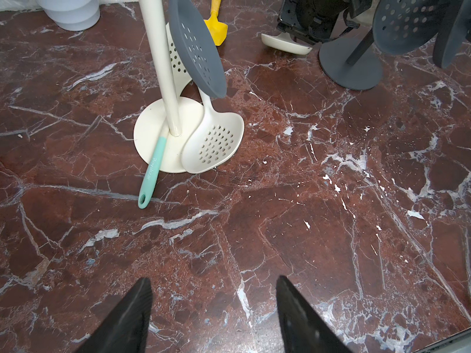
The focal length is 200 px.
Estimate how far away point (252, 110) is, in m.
0.372
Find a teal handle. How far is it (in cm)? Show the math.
Position in the image: (150, 178)
Edge pixels: (141, 208), (164, 136)
Size in the image = √((164 - 141)² + (208 - 136)²) = 76 px
Physical size ≈ 11.0 cm
Distance from the camera = focal length × physical size / size in the image = 200 × 11.0 / 76 = 28.9 cm
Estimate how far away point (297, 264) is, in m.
0.288
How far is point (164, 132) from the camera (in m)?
0.326
